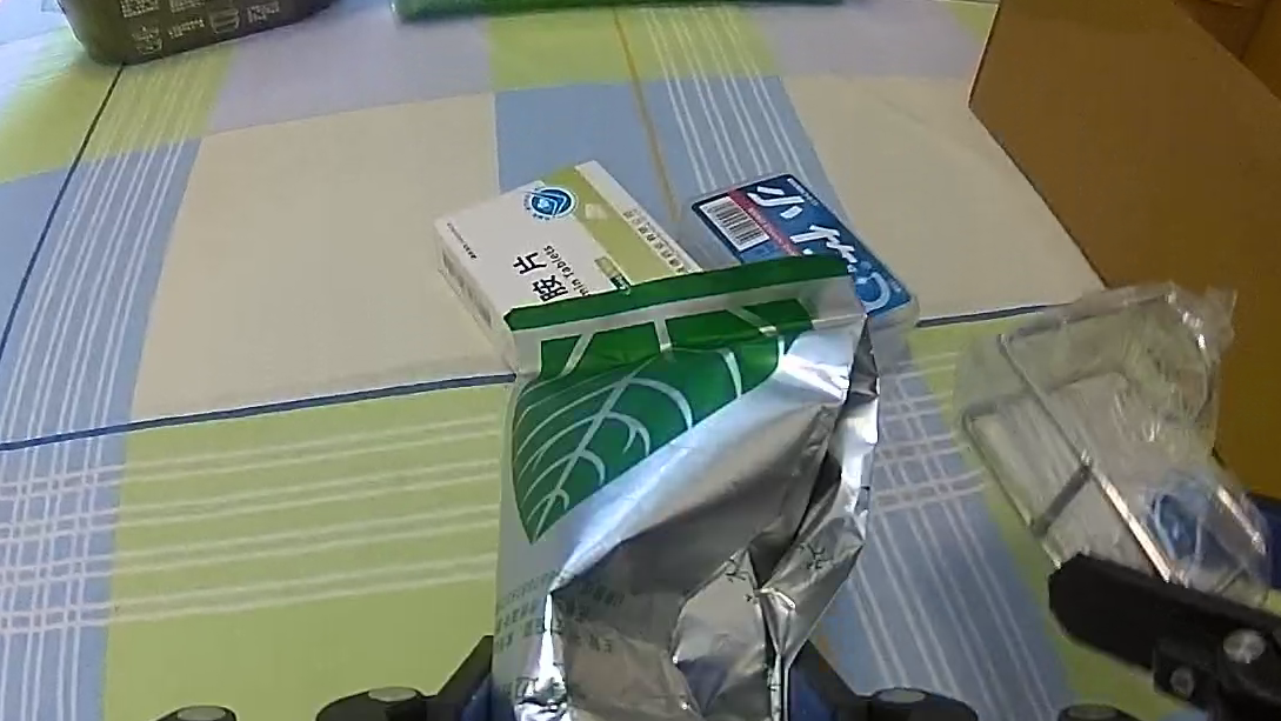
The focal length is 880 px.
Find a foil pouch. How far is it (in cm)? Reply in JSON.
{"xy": [691, 440], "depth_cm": 13.9}
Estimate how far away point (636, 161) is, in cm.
37.4
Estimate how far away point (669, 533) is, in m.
0.13
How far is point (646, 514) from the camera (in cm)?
13.2
